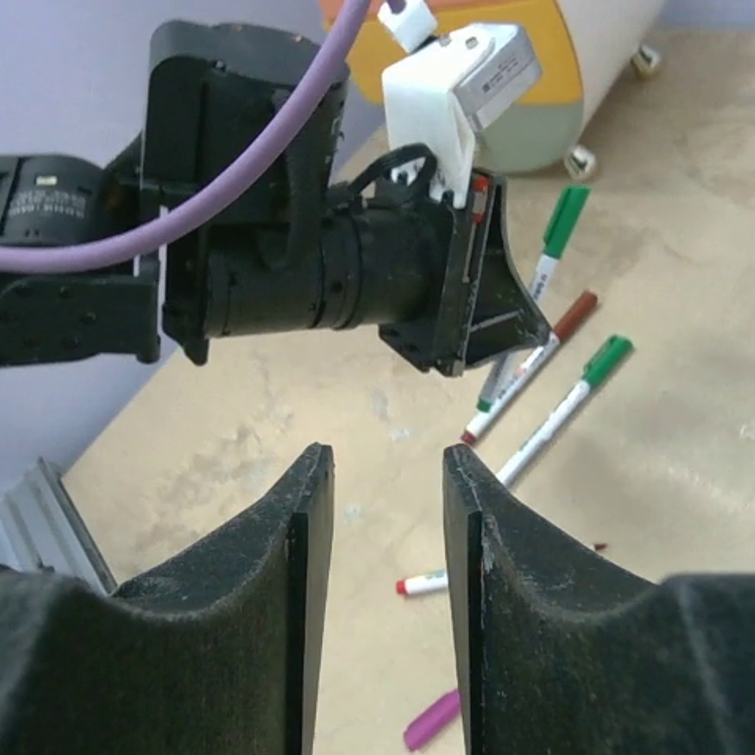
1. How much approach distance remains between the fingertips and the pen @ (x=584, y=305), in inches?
The pen @ (x=584, y=305) is 10.5 inches ahead.
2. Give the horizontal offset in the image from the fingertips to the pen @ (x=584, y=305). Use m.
Probably 0.137 meters to the right.
